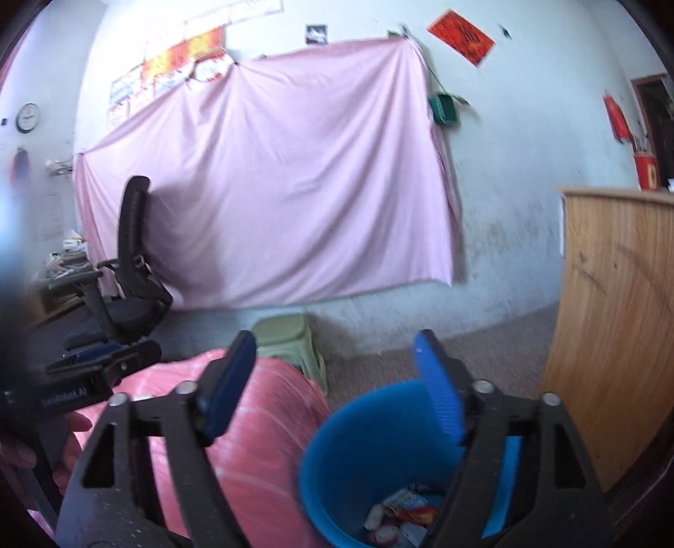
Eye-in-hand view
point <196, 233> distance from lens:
101.9 centimetres
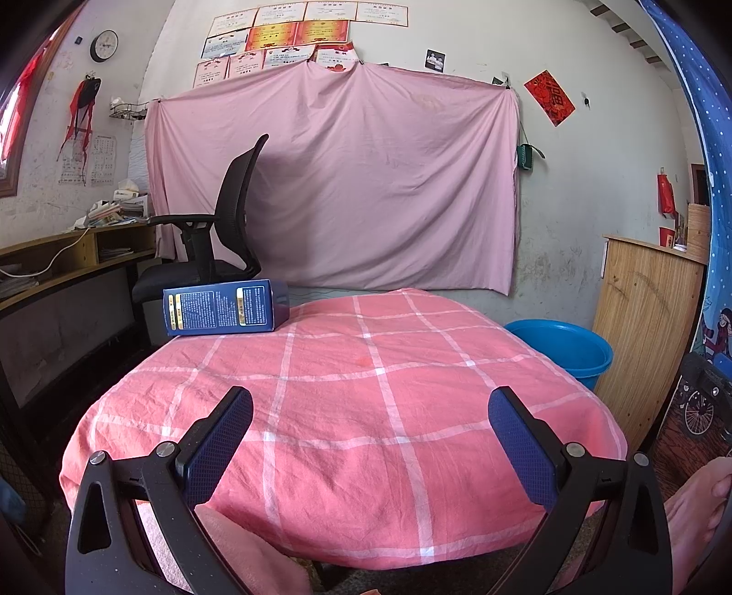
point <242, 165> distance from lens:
85.7 centimetres
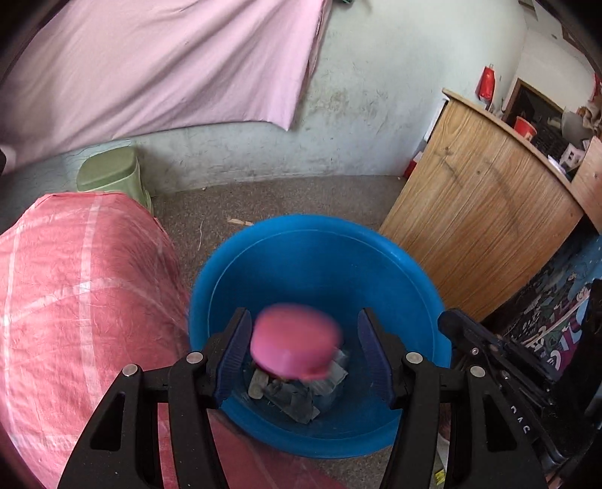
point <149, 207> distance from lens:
71.4 centimetres
